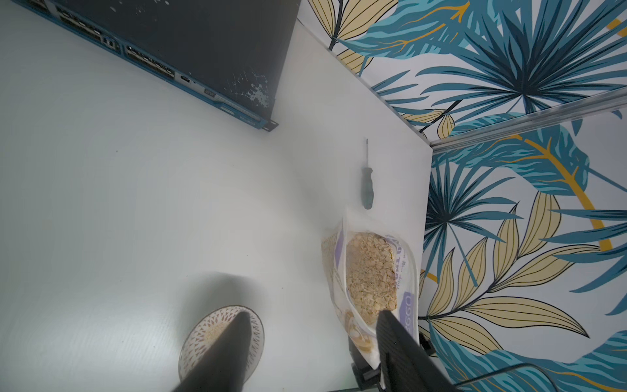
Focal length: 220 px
How far back from the lens is the spot at pixel 116,276, in inches?
11.5 inches
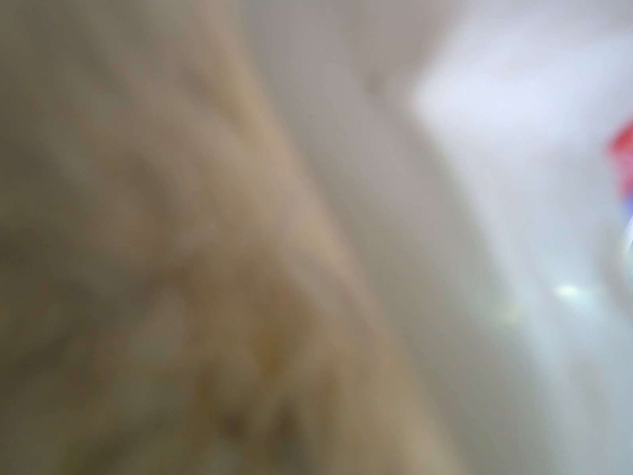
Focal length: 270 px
How far back from the lens is the spot at pixel 334,428, in inches?
4.6 inches
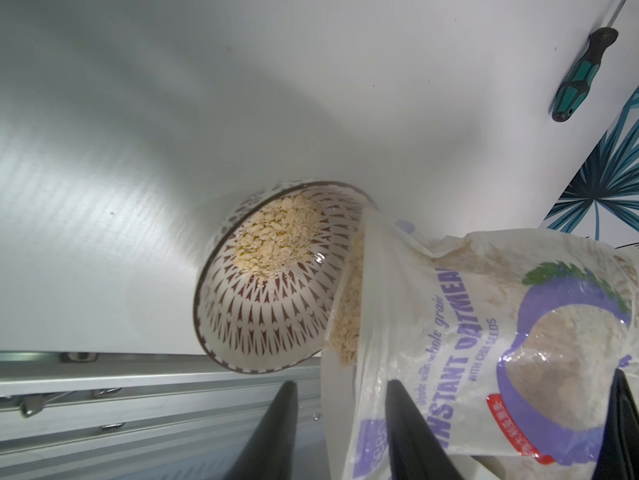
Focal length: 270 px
How far back from the lens is the spot at pixel 200,408, in inches?
9.1 inches
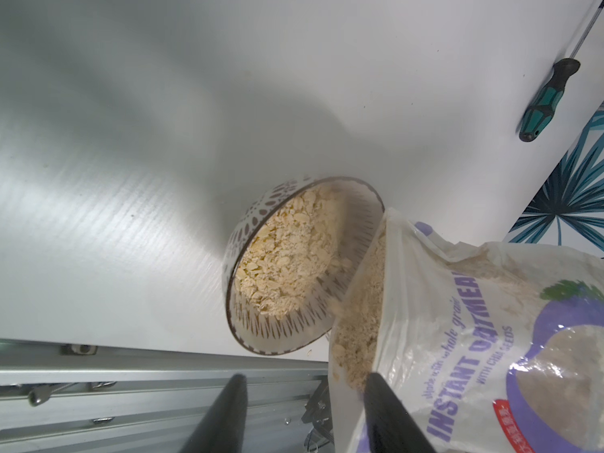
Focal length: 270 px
How far back from the lens is the spot at pixel 552,416, in inches?
4.9 inches
